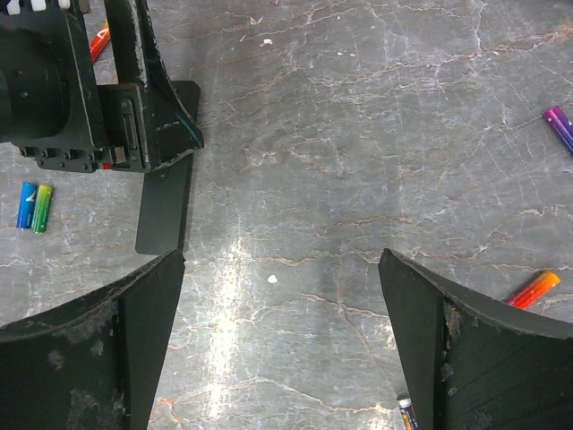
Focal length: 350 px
Query: What's the approach distance from the fingertips to the green battery, in centimeters? Roughly is fine.
Result: about 14 centimeters
Query: How far apart sideways are the gripper tips and the green battery, and in what direction, in centimeters? Roughly is fine.
Result: left 21 centimeters
